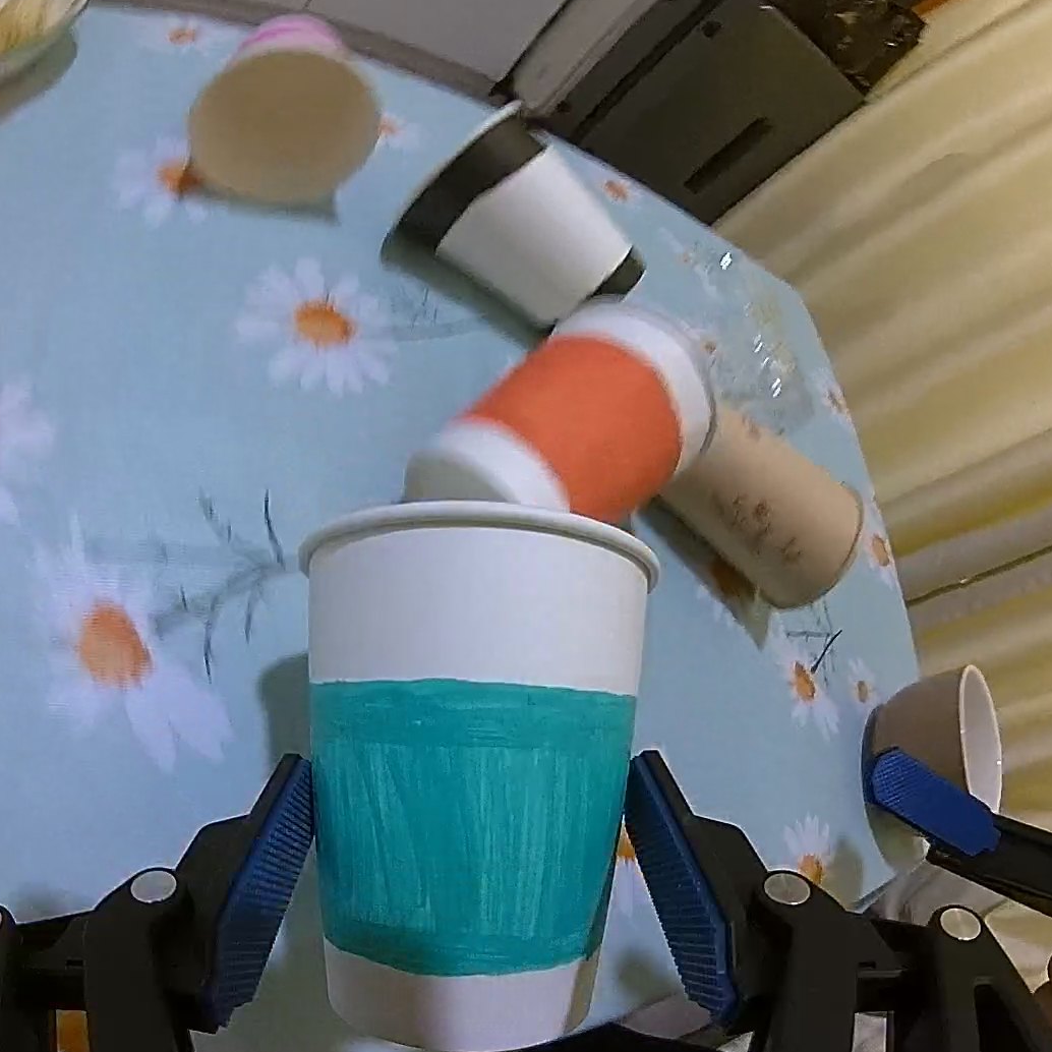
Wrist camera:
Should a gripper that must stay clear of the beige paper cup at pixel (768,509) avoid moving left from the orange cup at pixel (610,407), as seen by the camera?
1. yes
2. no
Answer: 2. no
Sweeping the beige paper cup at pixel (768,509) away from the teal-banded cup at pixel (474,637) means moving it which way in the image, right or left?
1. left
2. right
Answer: 2. right
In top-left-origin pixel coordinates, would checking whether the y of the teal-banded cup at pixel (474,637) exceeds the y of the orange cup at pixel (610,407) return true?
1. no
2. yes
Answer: 2. yes
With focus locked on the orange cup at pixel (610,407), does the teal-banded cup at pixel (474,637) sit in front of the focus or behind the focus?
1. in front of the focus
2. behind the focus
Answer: 1. in front of the focus
